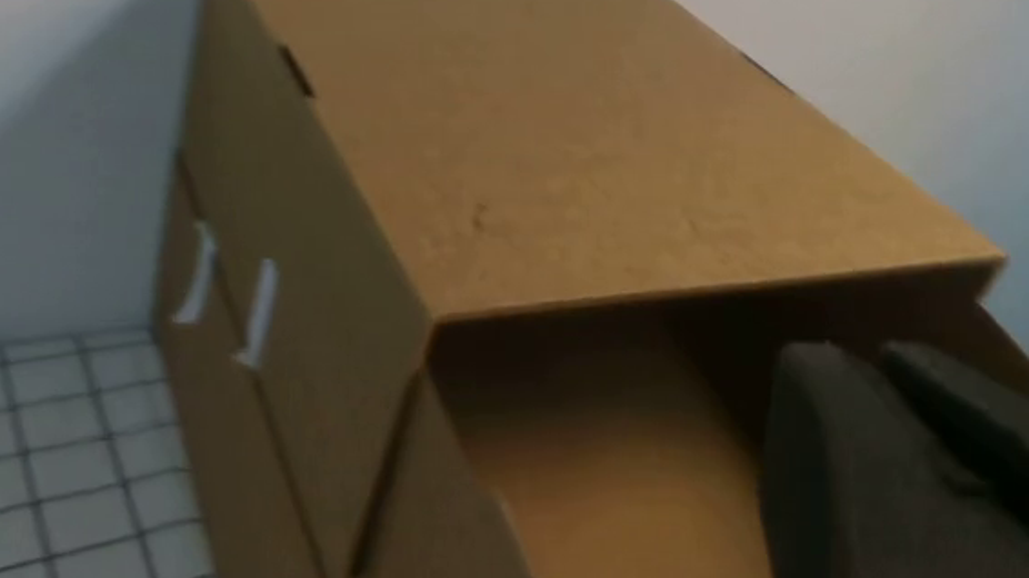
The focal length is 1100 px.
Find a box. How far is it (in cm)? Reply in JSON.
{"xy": [526, 226], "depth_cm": 38.7}
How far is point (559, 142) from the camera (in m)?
0.446
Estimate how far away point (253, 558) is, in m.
0.528
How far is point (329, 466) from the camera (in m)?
0.421
